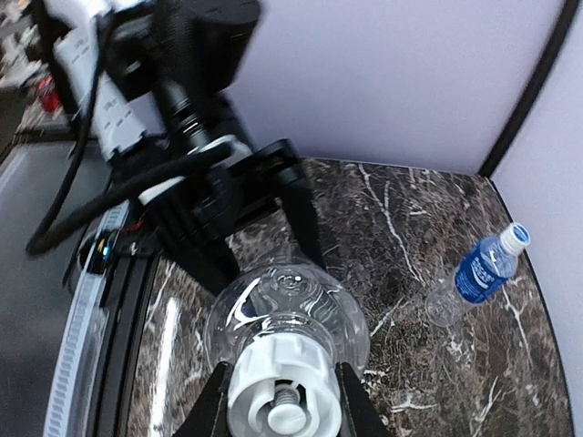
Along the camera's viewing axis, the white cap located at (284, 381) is 7.8 cm out.
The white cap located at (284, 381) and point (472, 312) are 49.0 cm apart.
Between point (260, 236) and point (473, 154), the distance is 56.9 cm.
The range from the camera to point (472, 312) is 43.7 cm.
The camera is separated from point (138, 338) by 37.7 cm.
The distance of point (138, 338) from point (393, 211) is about 48.0 cm.
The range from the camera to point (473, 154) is 66.6 cm.
